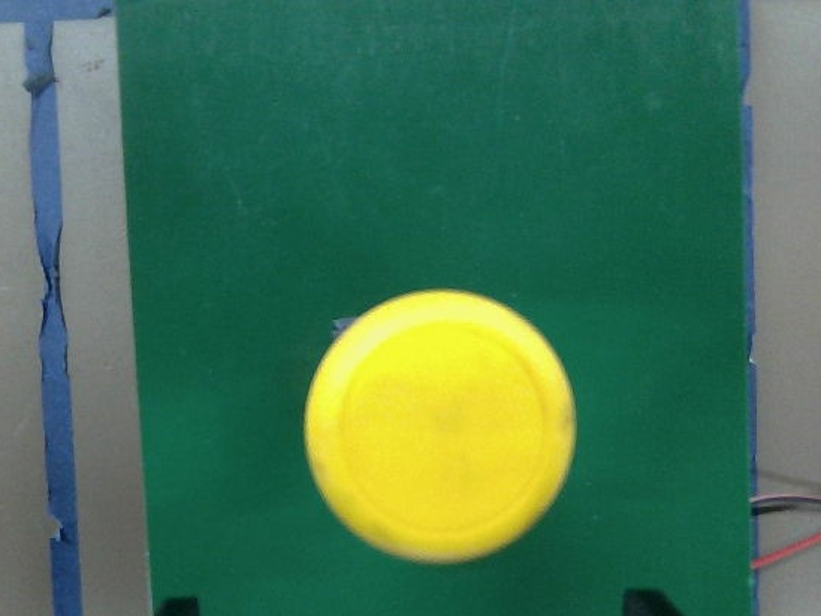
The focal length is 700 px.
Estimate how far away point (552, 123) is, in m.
0.171
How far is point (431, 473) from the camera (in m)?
0.128
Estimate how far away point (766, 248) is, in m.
0.243
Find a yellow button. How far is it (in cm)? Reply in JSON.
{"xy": [440, 410], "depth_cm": 12.8}
